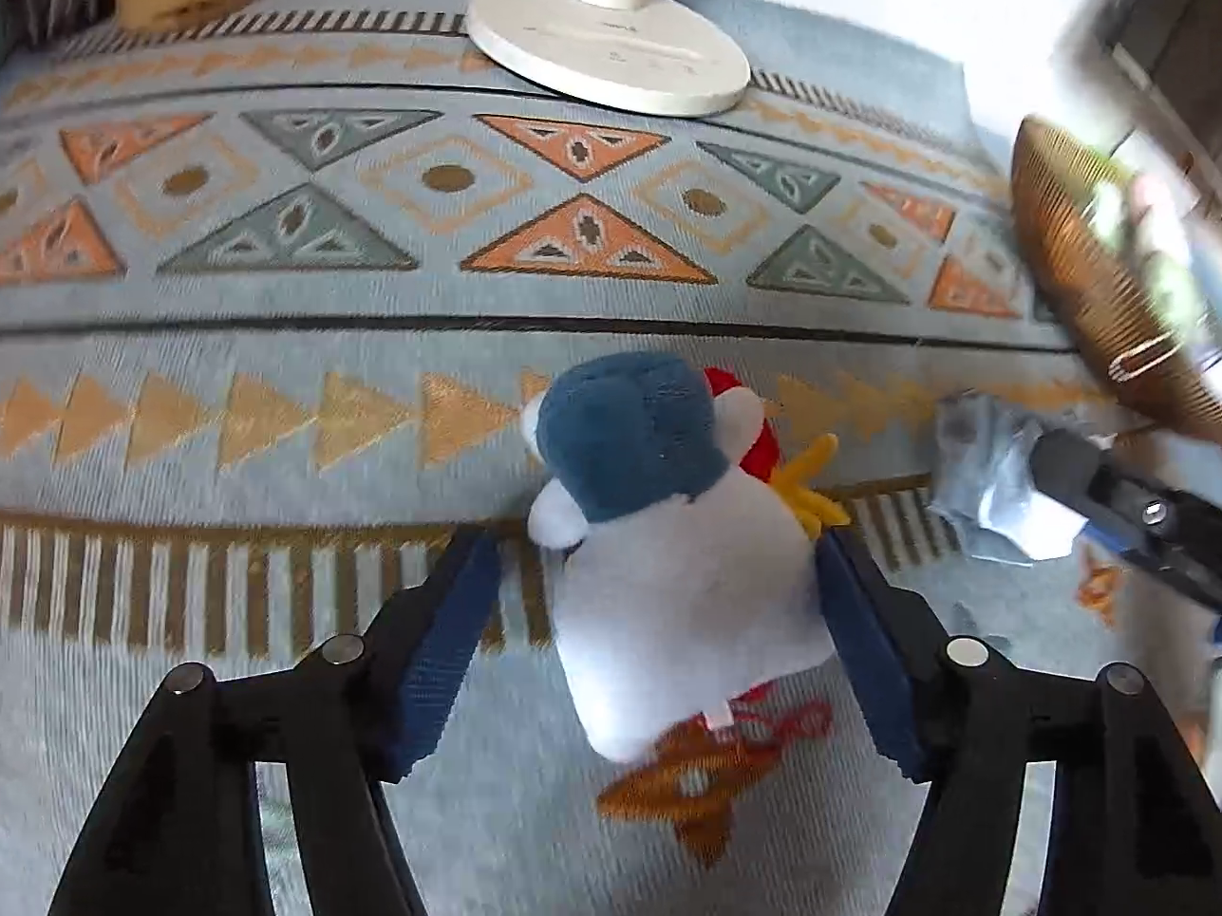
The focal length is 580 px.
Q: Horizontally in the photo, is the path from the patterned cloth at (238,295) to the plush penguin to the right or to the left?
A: Right.
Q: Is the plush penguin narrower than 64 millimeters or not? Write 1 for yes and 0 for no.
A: 1
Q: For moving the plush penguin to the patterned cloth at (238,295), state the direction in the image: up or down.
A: Up.
